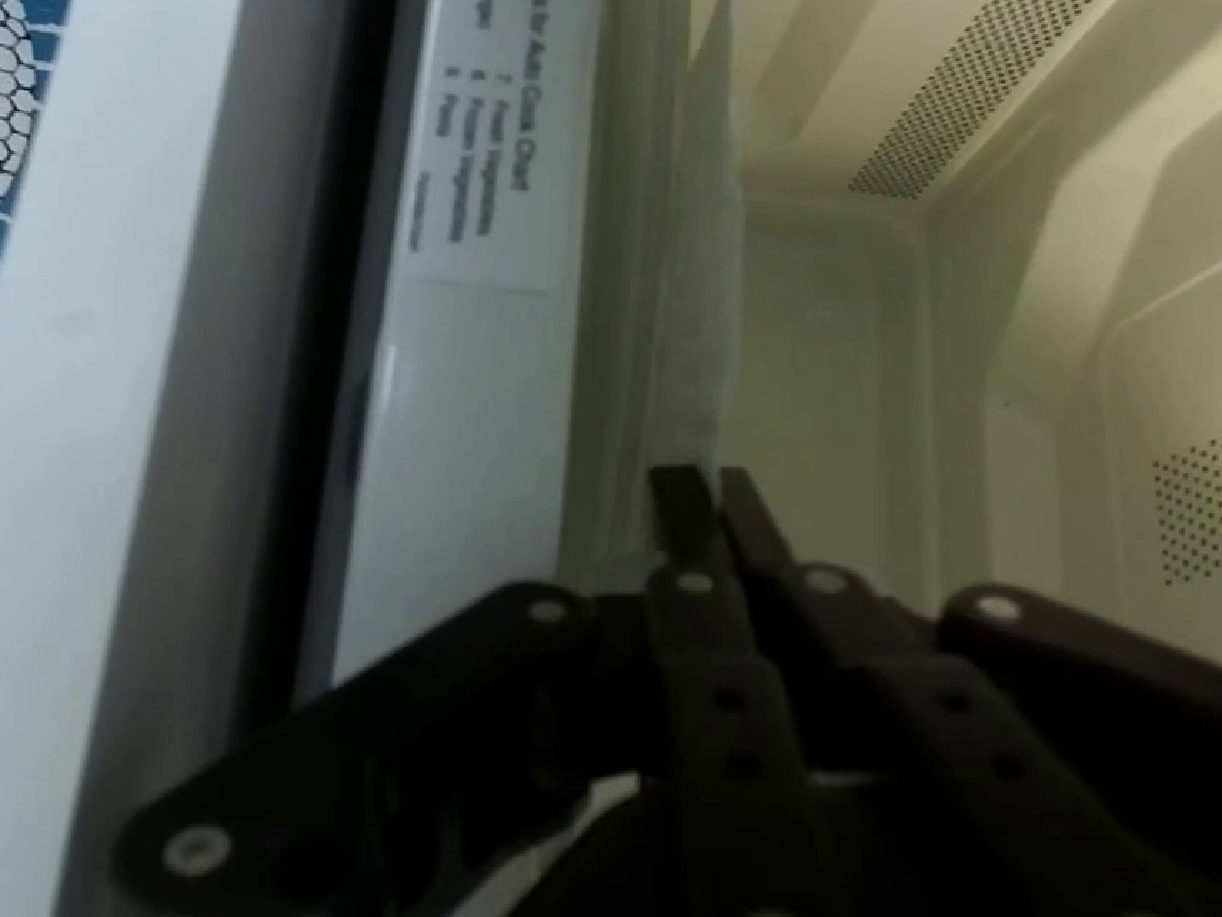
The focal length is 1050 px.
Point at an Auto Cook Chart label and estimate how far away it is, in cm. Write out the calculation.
Pixel: (510, 76)
Opposite edges: (420, 77), (593, 92)
Size in the image = √((593 - 420)² + (92 - 77)²) = 174 px
Actual size ≈ 2.9 cm
Depth = focal length × actual size / size in the image = 1050 × 2.9 / 174 = 17.5 cm
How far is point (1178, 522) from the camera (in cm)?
33.8
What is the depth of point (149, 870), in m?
0.080
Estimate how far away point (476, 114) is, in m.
0.171
